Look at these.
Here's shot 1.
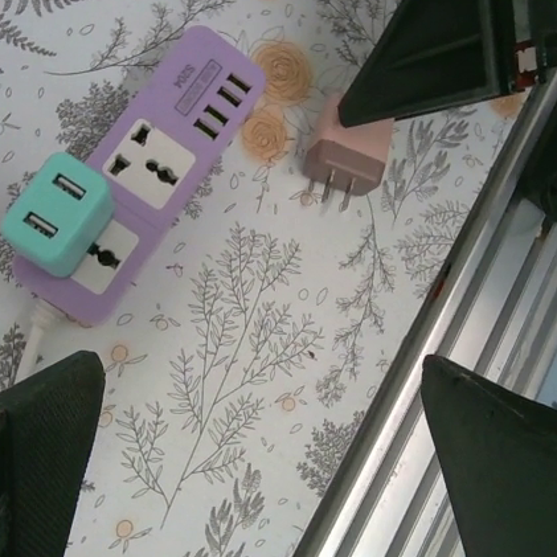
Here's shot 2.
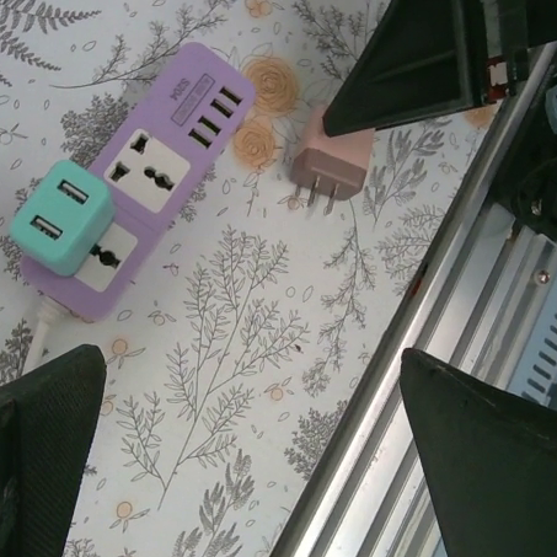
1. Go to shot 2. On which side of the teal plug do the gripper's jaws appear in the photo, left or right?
right
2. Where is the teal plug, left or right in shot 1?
left
